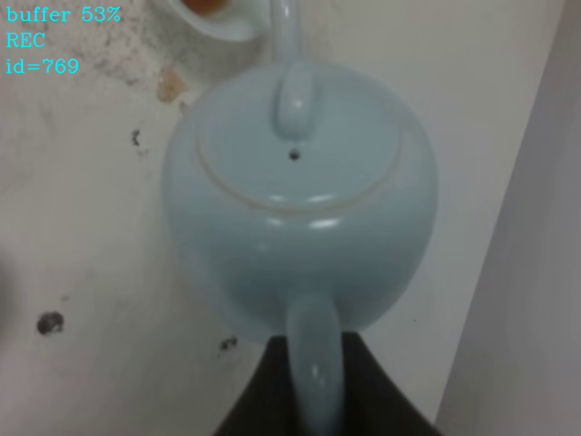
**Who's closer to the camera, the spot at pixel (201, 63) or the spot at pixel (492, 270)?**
the spot at pixel (201, 63)

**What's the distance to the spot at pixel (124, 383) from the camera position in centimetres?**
about 23.3cm

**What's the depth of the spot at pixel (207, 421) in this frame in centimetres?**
about 26.3cm

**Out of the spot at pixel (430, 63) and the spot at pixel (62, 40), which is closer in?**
the spot at pixel (62, 40)

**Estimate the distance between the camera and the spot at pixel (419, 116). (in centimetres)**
about 33.1cm

